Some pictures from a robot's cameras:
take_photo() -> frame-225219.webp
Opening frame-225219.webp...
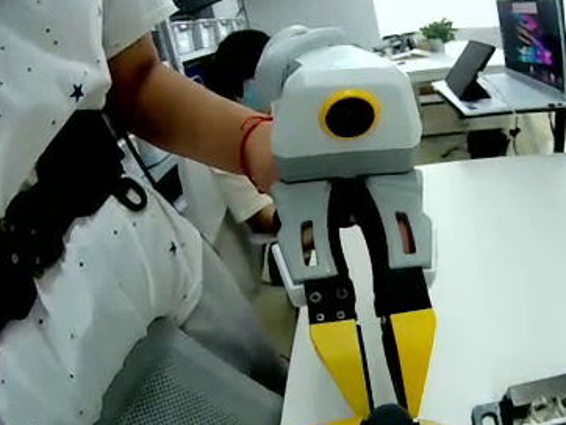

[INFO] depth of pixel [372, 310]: 36.8 cm
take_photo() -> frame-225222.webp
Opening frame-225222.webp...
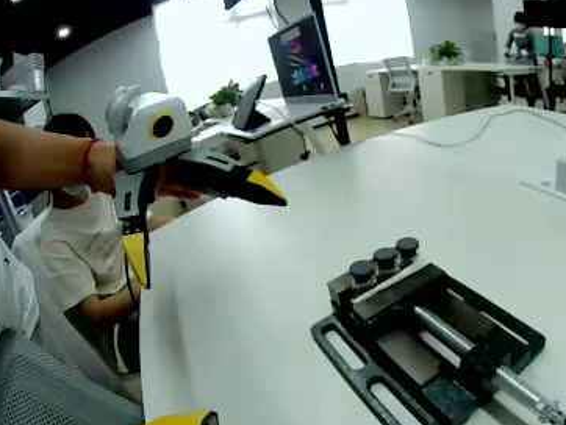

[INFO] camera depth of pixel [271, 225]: 51.4 cm
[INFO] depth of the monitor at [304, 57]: 85.6 cm
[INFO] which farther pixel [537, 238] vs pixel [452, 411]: Pixel [537, 238]
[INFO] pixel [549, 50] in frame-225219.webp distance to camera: 49.4 cm
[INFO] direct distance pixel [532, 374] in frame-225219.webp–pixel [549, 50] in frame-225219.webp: 68.5 cm
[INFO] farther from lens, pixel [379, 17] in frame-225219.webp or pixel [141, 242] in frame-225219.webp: Pixel [379, 17] in frame-225219.webp
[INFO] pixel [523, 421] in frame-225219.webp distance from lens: 16.2 cm
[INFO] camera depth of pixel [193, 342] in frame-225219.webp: 28.5 cm
